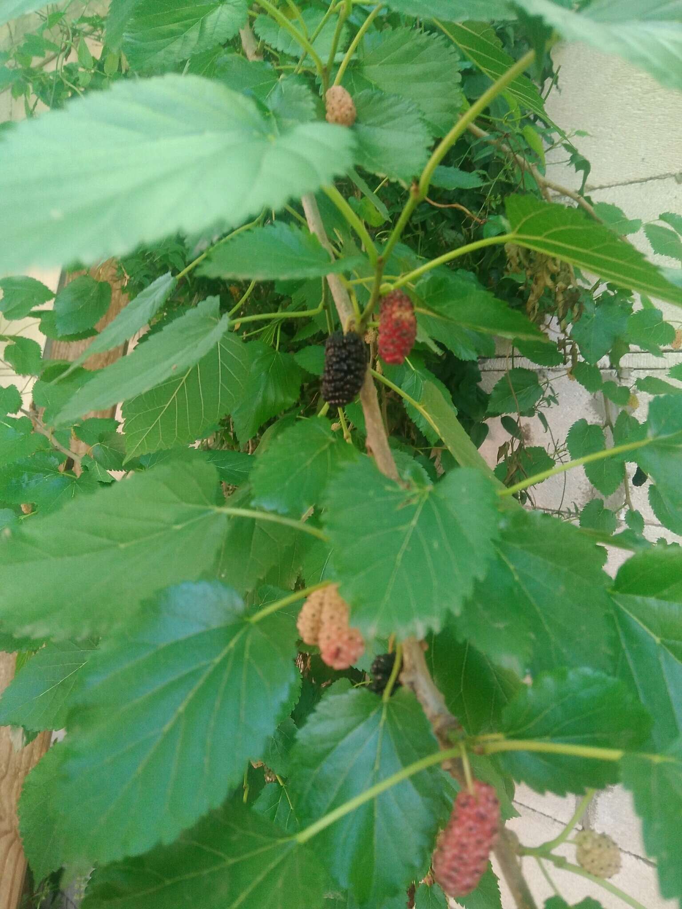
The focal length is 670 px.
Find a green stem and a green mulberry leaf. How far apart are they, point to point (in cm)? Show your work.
Green stem: at (449, 142), depth ≈ 15.4 cm
Green mulberry leaf: at (408, 546), depth ≈ 14.9 cm
Gap across the image ≈ 9.3 cm
Depth gap = 15.4 − 14.9 = 0.5 cm
Total distance = √(gap across the image² + depth gap²) = √(9.3² + 0.5²) = 9.3 cm
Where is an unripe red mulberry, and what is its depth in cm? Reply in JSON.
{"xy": [467, 840], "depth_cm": 14.2}
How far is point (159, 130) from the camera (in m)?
0.131
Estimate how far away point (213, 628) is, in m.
0.172
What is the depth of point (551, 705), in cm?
15.7
